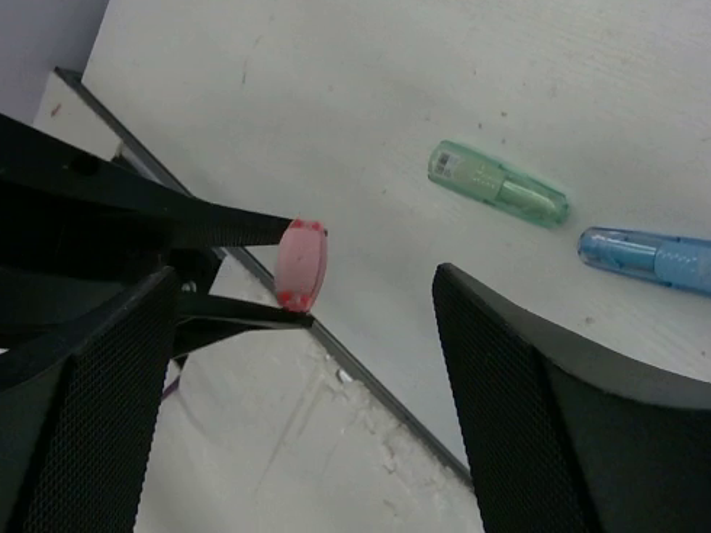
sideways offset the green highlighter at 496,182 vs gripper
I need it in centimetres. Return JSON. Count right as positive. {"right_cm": 10.5}
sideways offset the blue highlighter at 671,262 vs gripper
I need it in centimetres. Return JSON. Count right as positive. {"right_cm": 16.8}
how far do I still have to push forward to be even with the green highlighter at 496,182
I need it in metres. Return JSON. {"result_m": 0.128}
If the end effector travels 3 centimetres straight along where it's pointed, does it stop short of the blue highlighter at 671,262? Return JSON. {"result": true}
